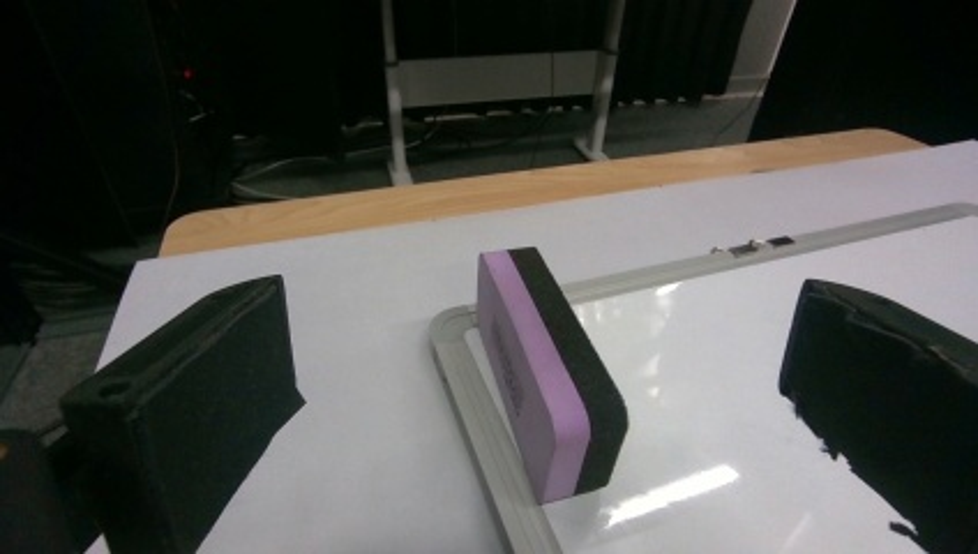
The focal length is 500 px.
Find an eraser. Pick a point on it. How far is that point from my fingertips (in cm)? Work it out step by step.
Where the fingertips would meet: pixel (534, 306), depth ~ 11.2 cm
Eraser: pixel (559, 391), depth ~ 17.4 cm
Ahead = object depth - fingertip depth = 17.4 - 11.2 = 6.2 cm
Right of the fingertips ~ 1.5 cm
Down from the fingertips ~ 3.3 cm
Total distance = sqrt(ahead**2 + right**2 + down**2) = sqrt(6.2**2 + 1.5**2 + 3.3**2) = 7.2 cm
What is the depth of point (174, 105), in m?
1.194
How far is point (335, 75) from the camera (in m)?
1.623
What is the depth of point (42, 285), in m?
1.178
